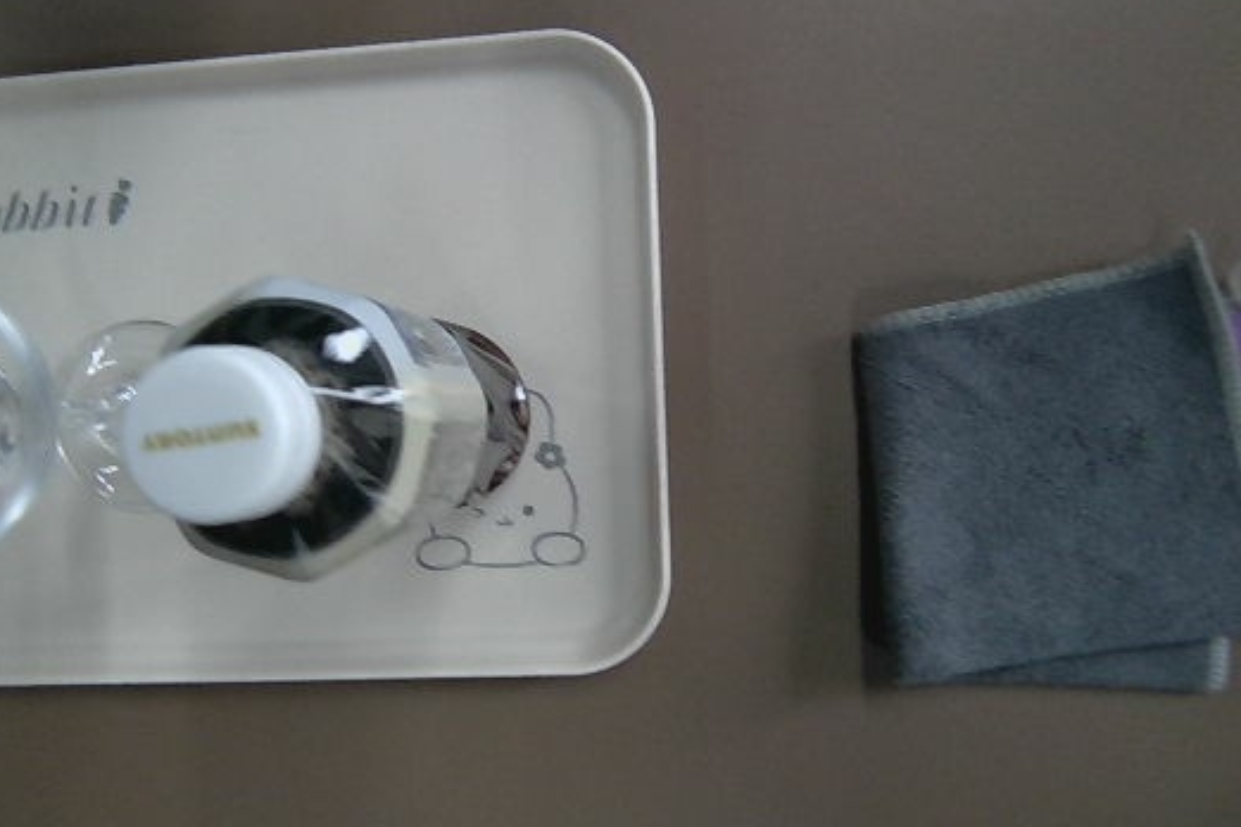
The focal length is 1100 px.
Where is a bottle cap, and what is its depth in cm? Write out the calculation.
Position in the image: (241, 474)
Endpoints: (122, 434), (319, 434)
Size in pixels = 319 − 122 = 197 px
Real size ≈ 3.7 cm
Depth = focal length × real size ÷ size in pixels = 1100 × 3.7 ÷ 197 = 20.7 cm
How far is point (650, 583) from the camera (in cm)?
38.0
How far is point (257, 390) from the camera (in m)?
0.202
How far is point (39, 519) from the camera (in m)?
0.409
